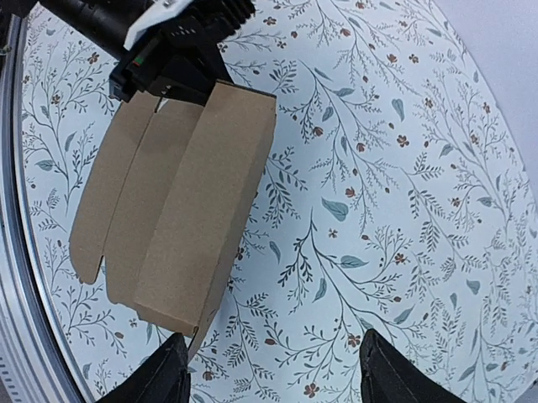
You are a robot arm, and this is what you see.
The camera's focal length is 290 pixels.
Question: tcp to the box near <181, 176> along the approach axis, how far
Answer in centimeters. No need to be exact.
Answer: Around 12 cm forward.

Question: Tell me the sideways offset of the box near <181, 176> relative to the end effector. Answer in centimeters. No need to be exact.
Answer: Should be 6 cm left.

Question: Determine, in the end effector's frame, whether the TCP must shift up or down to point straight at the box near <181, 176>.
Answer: Shift up.

